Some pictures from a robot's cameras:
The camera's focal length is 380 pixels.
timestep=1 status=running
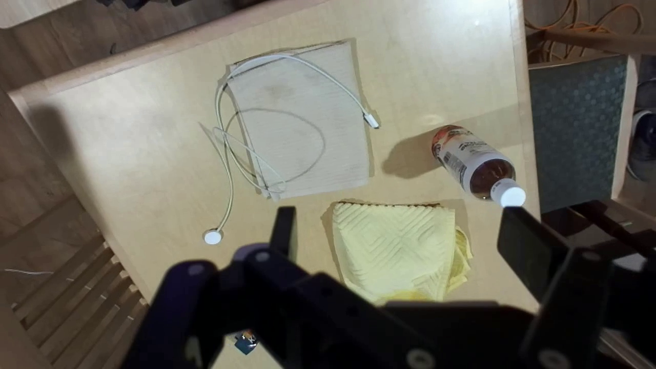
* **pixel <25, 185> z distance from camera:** 149.8 cm
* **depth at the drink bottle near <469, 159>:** 48.8 cm
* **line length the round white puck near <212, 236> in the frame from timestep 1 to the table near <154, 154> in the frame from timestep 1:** 16.8 cm
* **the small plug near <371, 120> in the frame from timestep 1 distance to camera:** 58.1 cm
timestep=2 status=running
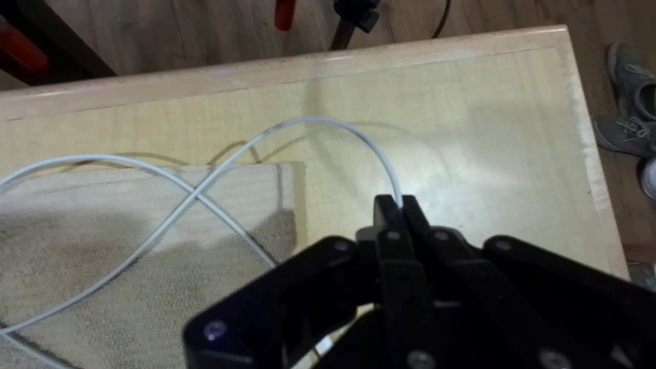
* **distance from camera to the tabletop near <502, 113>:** 29.0 cm
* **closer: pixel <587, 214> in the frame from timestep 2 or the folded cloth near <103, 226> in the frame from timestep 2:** The folded cloth near <103, 226> in the frame from timestep 2
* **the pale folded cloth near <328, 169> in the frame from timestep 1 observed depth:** 60.9 cm
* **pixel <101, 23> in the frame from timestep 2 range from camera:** 108.0 cm
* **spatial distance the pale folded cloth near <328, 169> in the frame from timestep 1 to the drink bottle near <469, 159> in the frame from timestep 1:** 22.0 cm
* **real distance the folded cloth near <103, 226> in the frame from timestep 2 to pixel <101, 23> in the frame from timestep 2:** 111.2 cm
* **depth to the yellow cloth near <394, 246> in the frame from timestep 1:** 63.5 cm
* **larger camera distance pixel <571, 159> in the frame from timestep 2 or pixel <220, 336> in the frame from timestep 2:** Pixel <571, 159> in the frame from timestep 2
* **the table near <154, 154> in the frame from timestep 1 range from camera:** 60.1 cm
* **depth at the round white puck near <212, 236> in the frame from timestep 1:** 65.7 cm
